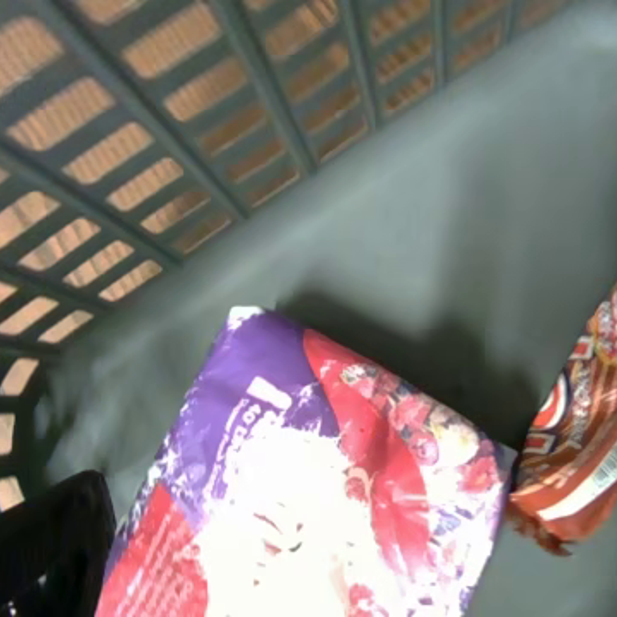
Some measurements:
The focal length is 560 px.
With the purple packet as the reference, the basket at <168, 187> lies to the left in the picture.
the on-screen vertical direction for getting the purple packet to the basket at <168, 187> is up
